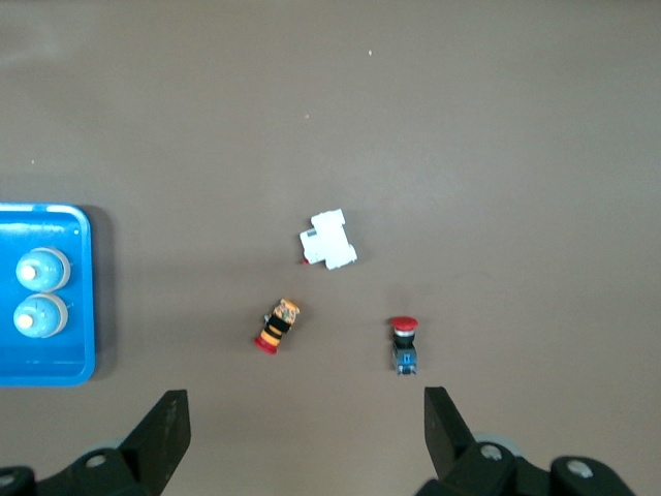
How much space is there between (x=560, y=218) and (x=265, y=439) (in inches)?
22.02

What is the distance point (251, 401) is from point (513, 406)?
0.406 metres

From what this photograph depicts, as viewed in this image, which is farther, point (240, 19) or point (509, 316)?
point (509, 316)

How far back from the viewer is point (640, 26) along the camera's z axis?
56.8 centimetres

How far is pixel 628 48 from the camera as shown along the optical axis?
571 mm

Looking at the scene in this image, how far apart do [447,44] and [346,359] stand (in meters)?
0.483

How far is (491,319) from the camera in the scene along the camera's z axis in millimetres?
604

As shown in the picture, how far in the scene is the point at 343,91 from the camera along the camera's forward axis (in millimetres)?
573

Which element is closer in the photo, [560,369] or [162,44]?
[162,44]

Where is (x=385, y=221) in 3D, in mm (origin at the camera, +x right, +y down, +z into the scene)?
(78, -41, 590)

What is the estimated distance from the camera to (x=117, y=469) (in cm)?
10.0

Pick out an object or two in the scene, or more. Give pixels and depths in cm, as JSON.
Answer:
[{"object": "white block", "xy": [331, 241], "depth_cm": 55.8}]

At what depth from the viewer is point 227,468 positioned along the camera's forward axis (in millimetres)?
620

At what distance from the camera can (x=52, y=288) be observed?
22.43 inches

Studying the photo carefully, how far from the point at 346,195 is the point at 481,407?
388mm

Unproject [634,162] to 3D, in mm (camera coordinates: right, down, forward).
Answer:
(446, -128, 585)

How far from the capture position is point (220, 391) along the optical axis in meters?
0.609
